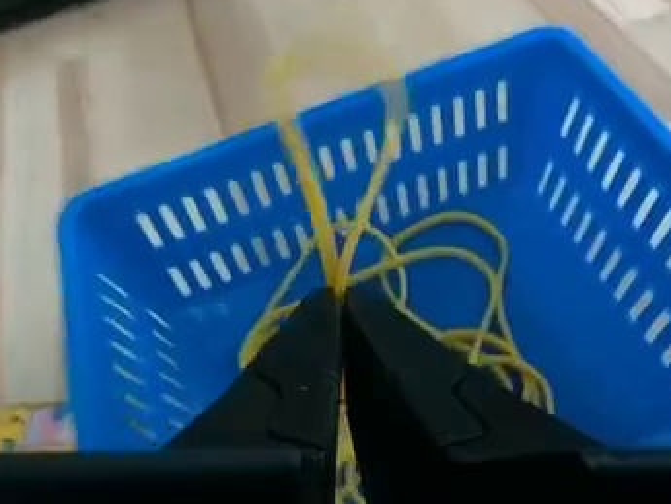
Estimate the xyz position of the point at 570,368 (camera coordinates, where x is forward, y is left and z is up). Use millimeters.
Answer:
(182, -65, -32)

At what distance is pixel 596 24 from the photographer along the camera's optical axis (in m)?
0.26

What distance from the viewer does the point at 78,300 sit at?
0.15 meters

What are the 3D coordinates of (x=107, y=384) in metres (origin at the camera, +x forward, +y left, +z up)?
(0.146, 0.053, -0.031)

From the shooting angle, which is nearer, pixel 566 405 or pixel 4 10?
pixel 566 405

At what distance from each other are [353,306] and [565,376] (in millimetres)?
106

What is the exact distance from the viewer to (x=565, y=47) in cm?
17.5

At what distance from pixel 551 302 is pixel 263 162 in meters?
0.10

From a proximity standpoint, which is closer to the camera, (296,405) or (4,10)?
(296,405)

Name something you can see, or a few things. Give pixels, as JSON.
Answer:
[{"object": "thin yellow rubber band", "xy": [343, 162]}]

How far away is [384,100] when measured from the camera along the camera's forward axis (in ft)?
0.58

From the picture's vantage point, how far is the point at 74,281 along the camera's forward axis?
0.15m

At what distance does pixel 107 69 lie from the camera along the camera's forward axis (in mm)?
293

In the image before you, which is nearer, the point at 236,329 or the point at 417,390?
the point at 417,390

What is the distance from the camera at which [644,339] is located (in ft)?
0.59

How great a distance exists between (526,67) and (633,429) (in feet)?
0.33

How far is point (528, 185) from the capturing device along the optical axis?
0.695 ft

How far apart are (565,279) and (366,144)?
0.238 ft
